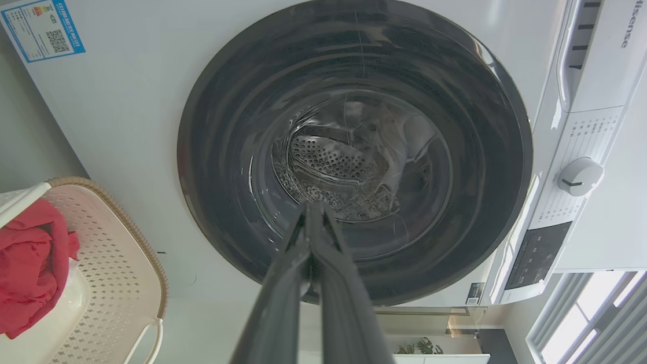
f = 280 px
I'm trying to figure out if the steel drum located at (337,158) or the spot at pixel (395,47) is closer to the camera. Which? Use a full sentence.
Between the spot at pixel (395,47) and the steel drum located at (337,158), the nearer to the camera turns out to be the spot at pixel (395,47).
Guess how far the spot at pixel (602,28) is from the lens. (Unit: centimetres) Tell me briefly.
The spot at pixel (602,28) sits 33.6 centimeters from the camera.
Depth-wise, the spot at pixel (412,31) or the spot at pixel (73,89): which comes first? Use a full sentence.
Measured from the camera, the closer of the spot at pixel (412,31) and the spot at pixel (73,89) is the spot at pixel (412,31).
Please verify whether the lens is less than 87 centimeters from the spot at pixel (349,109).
Yes
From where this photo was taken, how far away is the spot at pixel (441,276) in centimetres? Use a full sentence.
The z-distance from the camera to the spot at pixel (441,276) is 46.5 centimeters.
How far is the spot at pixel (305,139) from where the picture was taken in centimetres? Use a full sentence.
The z-distance from the camera to the spot at pixel (305,139) is 42.5 centimeters.
